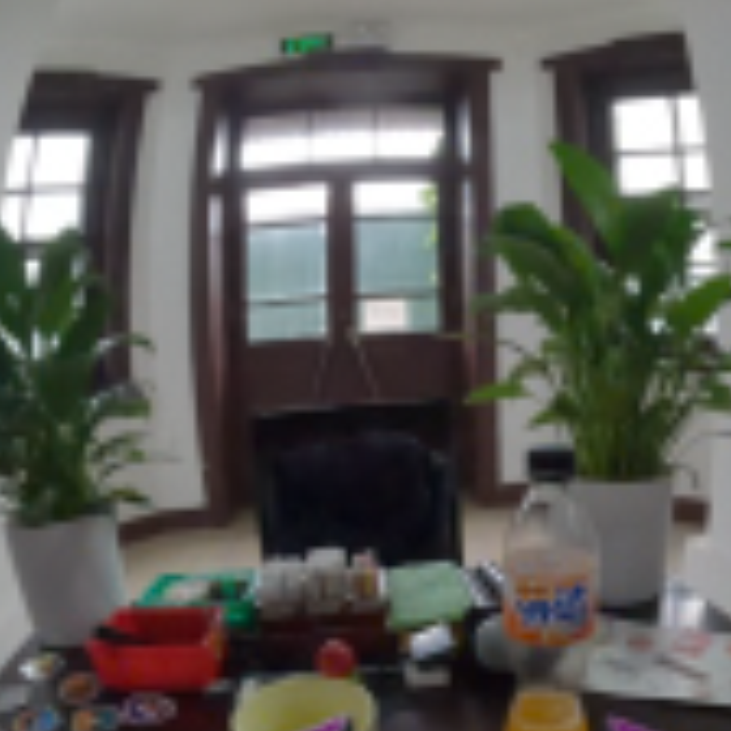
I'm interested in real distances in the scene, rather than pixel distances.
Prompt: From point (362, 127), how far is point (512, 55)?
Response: Roughly 1.17 meters

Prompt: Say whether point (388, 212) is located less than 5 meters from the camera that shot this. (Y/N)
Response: Y

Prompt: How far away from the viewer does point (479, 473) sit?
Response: Roughly 3.69 meters

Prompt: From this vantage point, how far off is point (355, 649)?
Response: Roughly 0.54 meters

